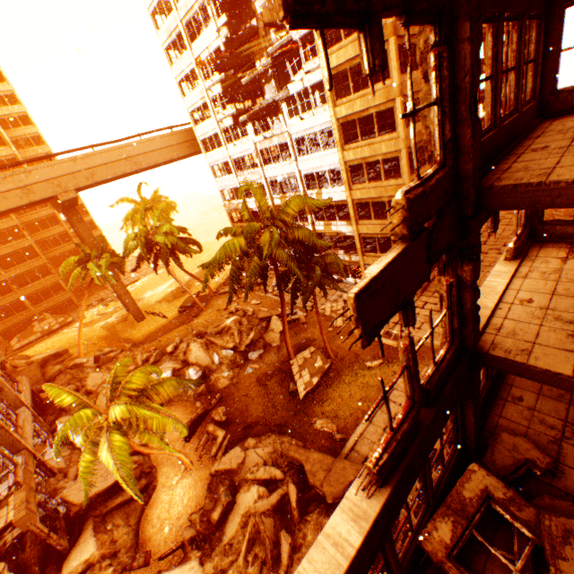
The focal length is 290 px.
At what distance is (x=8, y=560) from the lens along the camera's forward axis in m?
13.7

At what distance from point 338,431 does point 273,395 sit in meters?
5.72

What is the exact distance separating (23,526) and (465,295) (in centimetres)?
1797

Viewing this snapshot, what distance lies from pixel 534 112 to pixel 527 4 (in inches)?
89.1

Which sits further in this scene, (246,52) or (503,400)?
(246,52)

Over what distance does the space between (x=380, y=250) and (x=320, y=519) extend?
2112 centimetres

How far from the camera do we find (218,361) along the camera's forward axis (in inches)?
896

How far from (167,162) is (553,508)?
44846 millimetres

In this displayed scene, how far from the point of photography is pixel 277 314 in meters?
26.2

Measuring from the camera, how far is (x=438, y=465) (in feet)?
20.2

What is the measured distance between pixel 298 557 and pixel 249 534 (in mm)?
2012

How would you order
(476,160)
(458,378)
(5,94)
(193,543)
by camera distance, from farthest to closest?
(5,94) > (193,543) > (458,378) > (476,160)

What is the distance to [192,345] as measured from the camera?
2370cm

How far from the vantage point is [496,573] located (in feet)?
16.1

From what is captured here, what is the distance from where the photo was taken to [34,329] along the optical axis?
133 feet

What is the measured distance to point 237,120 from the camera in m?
33.5

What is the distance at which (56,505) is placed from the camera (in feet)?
48.5

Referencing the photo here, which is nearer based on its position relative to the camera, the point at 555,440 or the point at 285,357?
the point at 555,440

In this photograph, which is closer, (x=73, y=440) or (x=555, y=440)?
(x=555, y=440)

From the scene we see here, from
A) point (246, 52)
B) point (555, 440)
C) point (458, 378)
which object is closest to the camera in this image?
point (458, 378)

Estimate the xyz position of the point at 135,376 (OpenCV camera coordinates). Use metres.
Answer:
(-6.14, 3.62, 11.66)

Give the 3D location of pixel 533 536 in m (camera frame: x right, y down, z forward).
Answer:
(4.20, 4.26, 4.90)

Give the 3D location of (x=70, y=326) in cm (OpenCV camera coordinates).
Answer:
(-3120, 562, 4134)
